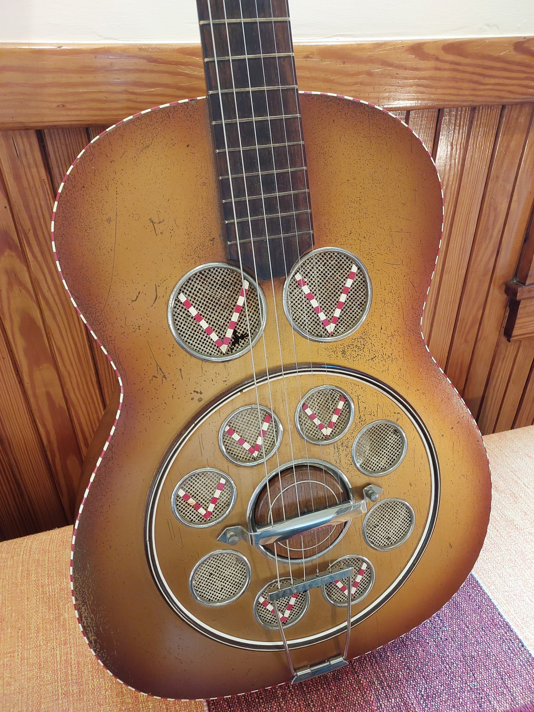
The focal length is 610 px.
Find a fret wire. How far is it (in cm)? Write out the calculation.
Position in the image: (245, 20)
Edge pixels: (199, 22), (289, 19)
Size in pixels = √((289 − 199)² + (22 − 19)²) = 90 px
True size ≈ 5.9 cm
Depth = focal length × true size ÷ size in pixels = 610 × 5.9 ÷ 90 = 40.0 cm
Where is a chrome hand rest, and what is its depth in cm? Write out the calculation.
Position in the image: (301, 522)
Edge pixels: (217, 540), (381, 493)
Size in pixels = √((381 − 217)² + (540 − 493)²) = 171 px
True size ≈ 12.9 cm
Depth = focal length × true size ÷ size in pixels = 610 × 12.9 ÷ 171 = 46.0 cm
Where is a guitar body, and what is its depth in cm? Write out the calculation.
Position in the image: (190, 402)
Edge pixels: (254, 688), (305, 95)
Size in pixels = √((305 − 254)² + (688 − 95)²) = 595 px
True size ≈ 44.6 cm
Depth = focal length × true size ÷ size in pixels = 610 × 44.6 ÷ 595 = 45.7 cm
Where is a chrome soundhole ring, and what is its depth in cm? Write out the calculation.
Position in the image: (281, 492)
Edge pixels: (278, 559), (320, 460)
Size in pixels = √((320 − 278)² + (559 − 460)²) = 108 px
True size ≈ 8.4 cm
Depth = focal length × true size ÷ size in pixels = 610 × 8.4 ÷ 108 = 47.4 cm
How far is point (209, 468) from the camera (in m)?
0.45
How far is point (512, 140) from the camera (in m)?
0.66
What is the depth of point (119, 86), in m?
0.52
